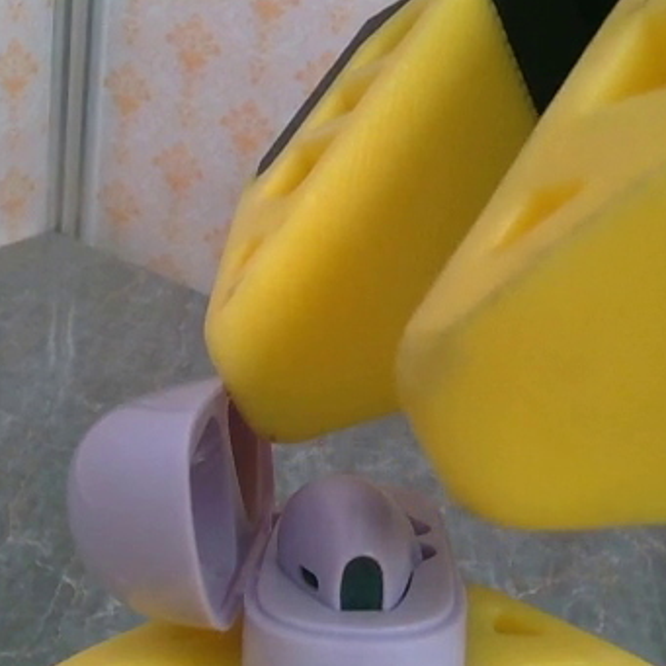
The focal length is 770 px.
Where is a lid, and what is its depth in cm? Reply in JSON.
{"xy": [170, 475], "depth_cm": 6.3}
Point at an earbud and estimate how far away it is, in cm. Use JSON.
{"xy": [348, 549], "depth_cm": 6.4}
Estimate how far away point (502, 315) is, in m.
0.05
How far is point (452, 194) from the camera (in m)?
0.09
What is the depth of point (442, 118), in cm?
9.2
